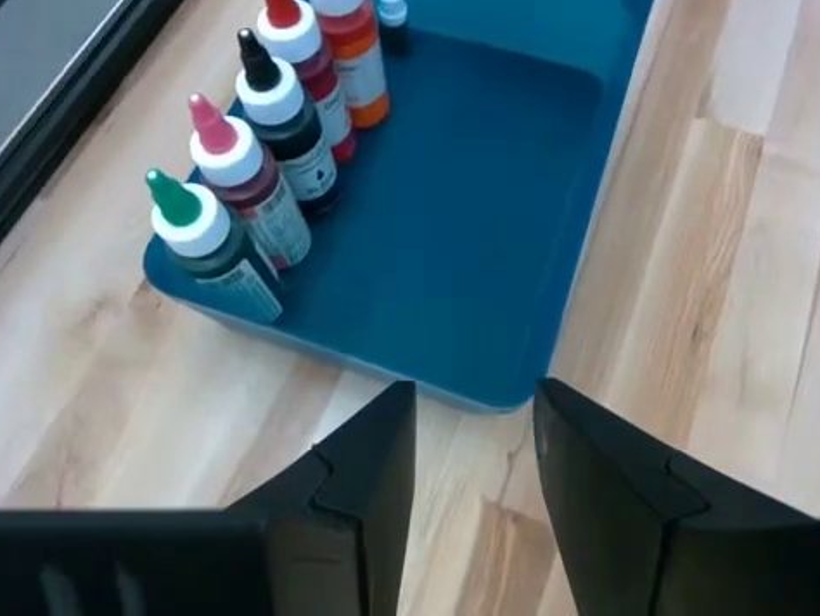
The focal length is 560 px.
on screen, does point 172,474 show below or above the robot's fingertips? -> Below.
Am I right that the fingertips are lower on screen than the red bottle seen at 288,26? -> Yes.
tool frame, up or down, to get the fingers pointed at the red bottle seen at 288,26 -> Up.
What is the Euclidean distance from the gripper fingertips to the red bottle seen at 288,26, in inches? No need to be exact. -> ~9in.
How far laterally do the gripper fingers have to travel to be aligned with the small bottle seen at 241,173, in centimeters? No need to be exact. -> Left by 9cm.
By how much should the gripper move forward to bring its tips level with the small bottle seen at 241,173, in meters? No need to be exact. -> ~0.15m.
